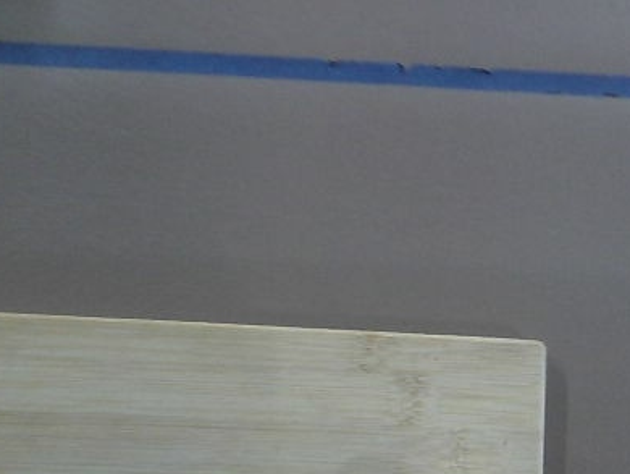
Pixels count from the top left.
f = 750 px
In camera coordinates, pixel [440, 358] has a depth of 276 millimetres.
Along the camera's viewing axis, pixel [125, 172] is 313 millimetres out.
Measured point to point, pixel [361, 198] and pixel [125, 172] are 95 millimetres apart.
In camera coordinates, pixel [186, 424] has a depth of 276 millimetres.
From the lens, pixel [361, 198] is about 306 millimetres away.
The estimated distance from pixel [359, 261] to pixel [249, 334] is 53 millimetres.
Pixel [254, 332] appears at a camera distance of 282 millimetres.
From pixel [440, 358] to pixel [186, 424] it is 96 millimetres.
